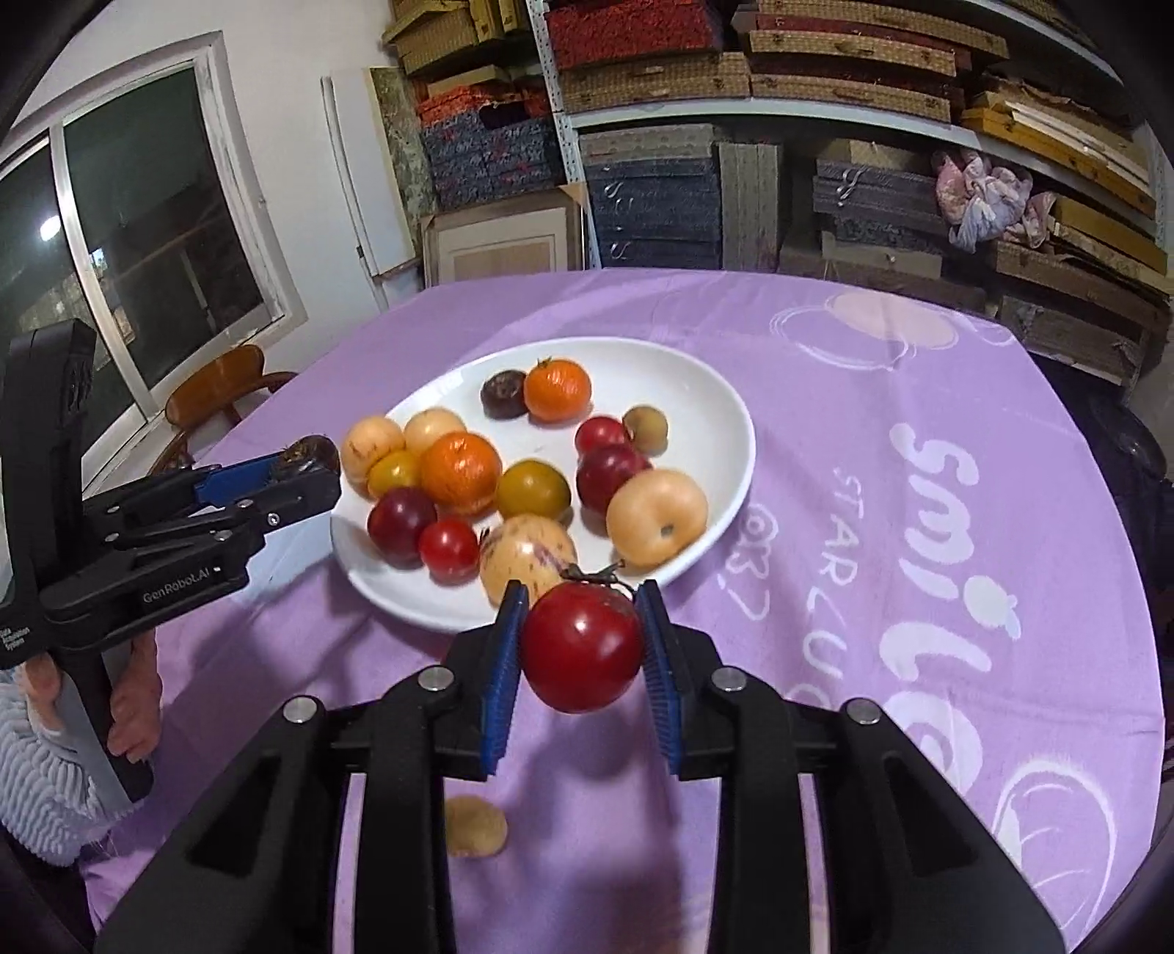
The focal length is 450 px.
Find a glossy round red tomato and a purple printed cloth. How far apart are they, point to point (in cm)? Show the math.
Glossy round red tomato: at (609, 428), depth ≈ 26.0 cm
Purple printed cloth: at (927, 548), depth ≈ 19.2 cm
Gap across the image ≈ 18.6 cm
Depth gap = 26.0 − 19.2 = 6.8 cm
Straight-line distance = √(gap across the image² + depth gap²) = √(18.6² + 6.8²) = 19.8 cm
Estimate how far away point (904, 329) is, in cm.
36.7
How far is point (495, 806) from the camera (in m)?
0.146
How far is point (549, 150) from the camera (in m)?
1.152
